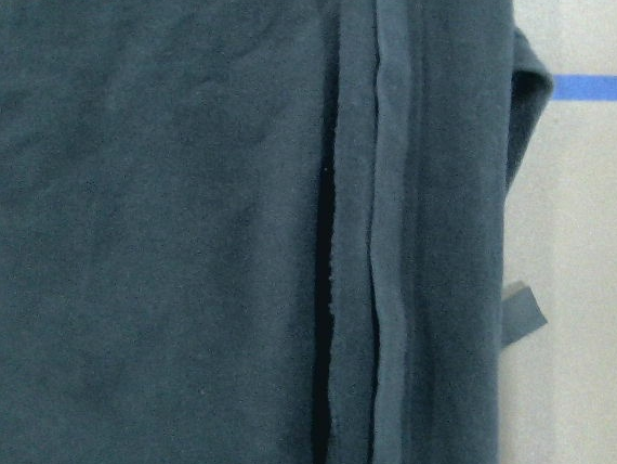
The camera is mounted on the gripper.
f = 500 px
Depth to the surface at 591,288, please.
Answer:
19.1cm
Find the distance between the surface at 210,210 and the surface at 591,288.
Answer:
14.6cm
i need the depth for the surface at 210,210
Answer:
18.4cm
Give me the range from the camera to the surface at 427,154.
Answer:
17.2cm
